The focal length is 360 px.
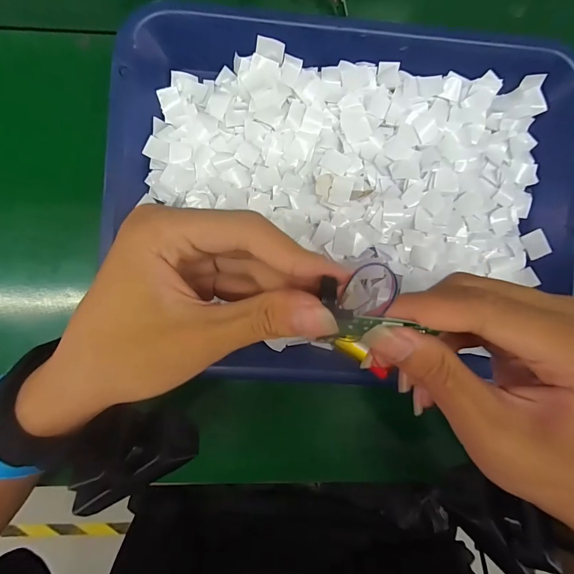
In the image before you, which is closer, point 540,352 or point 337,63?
point 540,352

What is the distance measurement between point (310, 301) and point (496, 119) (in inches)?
9.73

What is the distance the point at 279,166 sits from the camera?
10.15 inches

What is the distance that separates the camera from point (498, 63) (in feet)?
0.816

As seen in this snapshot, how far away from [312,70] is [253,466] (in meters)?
0.347

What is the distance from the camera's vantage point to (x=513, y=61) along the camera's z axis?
9.65 inches

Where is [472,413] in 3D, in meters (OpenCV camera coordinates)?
(0.070, 0.047, 0.134)

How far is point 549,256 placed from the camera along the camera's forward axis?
0.260 meters

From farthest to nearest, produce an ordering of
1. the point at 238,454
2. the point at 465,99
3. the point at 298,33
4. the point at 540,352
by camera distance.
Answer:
the point at 238,454, the point at 465,99, the point at 298,33, the point at 540,352

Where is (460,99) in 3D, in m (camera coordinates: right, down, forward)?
(0.133, -0.144, 0.264)

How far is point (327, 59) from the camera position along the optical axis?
25.2 centimetres

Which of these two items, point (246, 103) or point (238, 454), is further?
point (238, 454)

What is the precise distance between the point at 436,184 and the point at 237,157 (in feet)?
0.488

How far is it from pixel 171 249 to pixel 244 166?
135mm

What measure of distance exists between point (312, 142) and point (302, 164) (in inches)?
0.74

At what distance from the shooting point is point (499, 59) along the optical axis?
0.245 meters

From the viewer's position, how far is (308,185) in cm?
25.7

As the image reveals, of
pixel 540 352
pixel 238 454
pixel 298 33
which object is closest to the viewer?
pixel 540 352

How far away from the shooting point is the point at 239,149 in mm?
249

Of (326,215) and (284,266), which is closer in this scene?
(284,266)

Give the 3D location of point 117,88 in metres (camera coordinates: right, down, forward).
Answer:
(-0.112, -0.132, 0.233)

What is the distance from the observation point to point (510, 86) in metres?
0.263

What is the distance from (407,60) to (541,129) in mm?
117
